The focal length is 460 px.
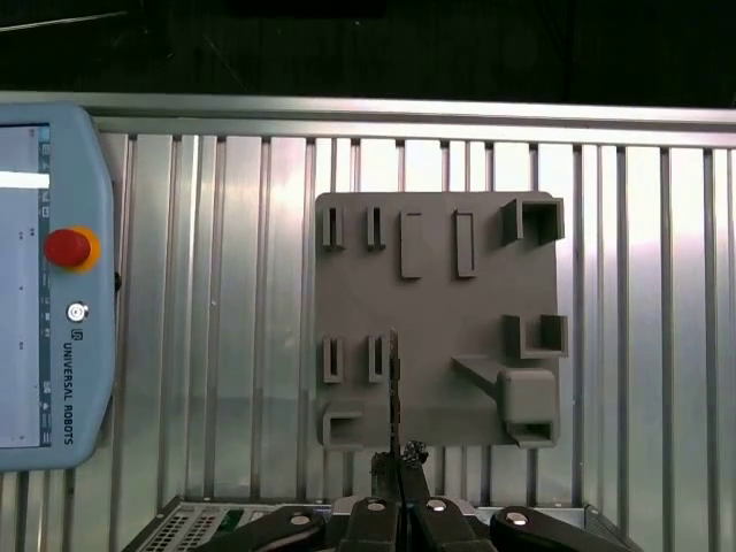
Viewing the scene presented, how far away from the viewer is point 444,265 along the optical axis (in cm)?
39.1

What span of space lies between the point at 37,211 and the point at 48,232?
0.068 feet

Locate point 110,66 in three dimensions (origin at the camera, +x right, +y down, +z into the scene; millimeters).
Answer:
(-693, -579, 1212)

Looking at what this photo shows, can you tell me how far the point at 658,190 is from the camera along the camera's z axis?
404mm

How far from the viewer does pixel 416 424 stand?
386 mm

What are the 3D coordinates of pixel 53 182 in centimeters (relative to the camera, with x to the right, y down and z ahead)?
(-25.4, -8.0, 36.3)

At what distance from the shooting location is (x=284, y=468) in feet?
1.270

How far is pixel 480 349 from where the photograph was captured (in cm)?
38.9

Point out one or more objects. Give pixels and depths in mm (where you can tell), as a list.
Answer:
- stick (393,385)
- plate (437,334): 389 mm

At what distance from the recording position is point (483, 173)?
15.88 inches

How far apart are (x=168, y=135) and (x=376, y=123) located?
18.5 cm

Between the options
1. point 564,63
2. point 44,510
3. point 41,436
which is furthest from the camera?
point 564,63

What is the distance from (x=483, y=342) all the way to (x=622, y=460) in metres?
0.160

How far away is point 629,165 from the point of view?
40.5 centimetres

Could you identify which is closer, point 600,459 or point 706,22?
point 600,459

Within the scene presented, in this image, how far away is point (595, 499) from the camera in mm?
388

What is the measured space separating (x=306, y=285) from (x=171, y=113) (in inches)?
7.72
